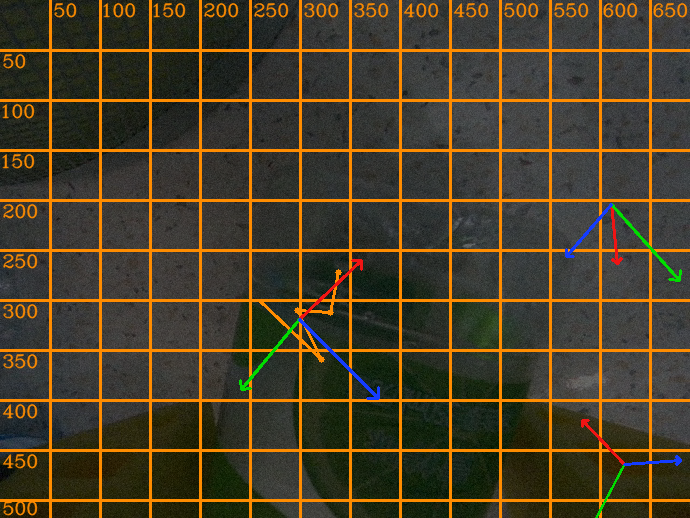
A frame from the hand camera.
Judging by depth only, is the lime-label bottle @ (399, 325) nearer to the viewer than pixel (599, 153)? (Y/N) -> Y
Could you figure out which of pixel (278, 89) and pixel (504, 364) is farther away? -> pixel (278, 89)
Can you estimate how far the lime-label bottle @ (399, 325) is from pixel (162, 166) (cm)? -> 9.9 cm
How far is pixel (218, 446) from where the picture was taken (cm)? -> 7.7 cm
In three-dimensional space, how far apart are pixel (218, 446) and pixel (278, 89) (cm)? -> 9.2 cm
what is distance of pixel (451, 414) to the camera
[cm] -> 6.3 cm
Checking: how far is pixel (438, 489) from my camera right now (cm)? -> 6.5 cm
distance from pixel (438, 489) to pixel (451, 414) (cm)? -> 1.2 cm
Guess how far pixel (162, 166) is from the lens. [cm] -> 12.8 cm
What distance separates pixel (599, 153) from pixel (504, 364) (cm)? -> 7.1 cm
